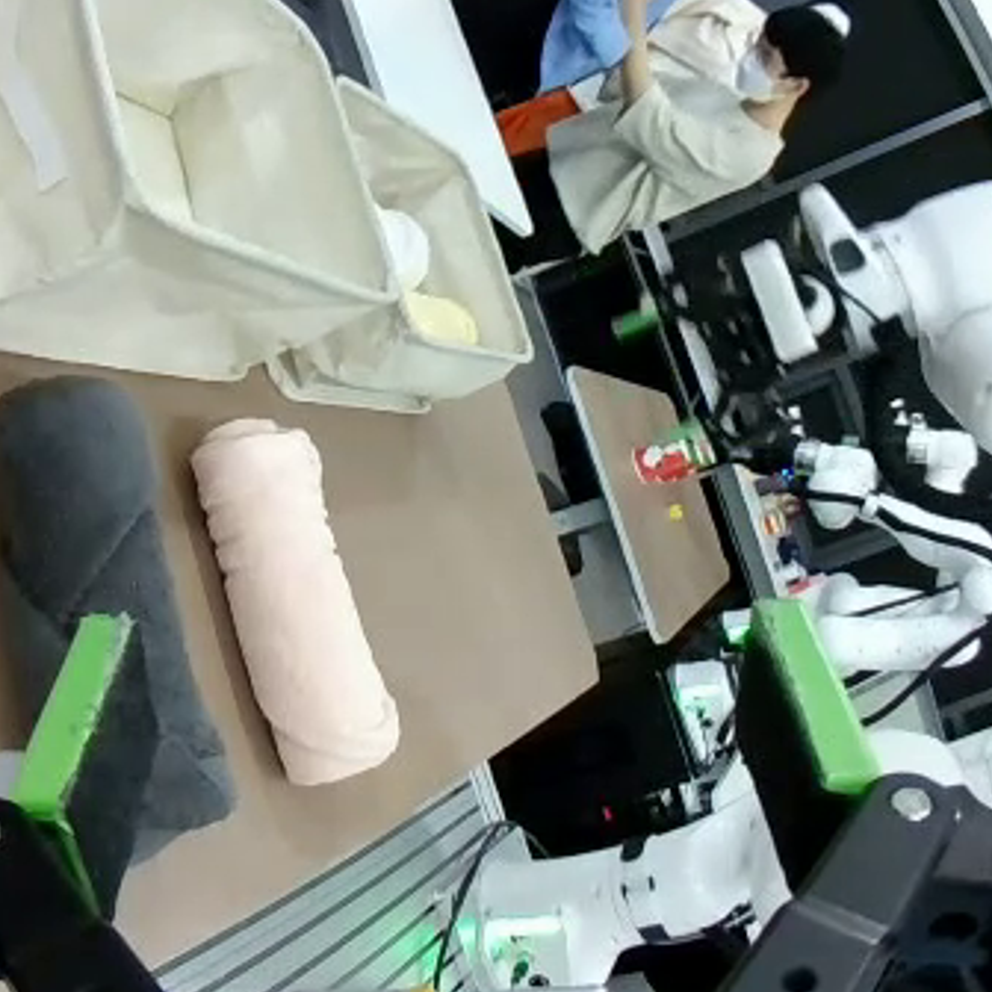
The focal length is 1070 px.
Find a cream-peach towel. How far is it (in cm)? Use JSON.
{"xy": [296, 589], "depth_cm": 58.7}
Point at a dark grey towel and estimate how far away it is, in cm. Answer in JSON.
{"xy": [93, 532], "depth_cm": 43.6}
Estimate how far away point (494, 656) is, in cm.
95.1
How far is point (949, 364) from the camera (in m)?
0.74
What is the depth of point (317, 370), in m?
0.78
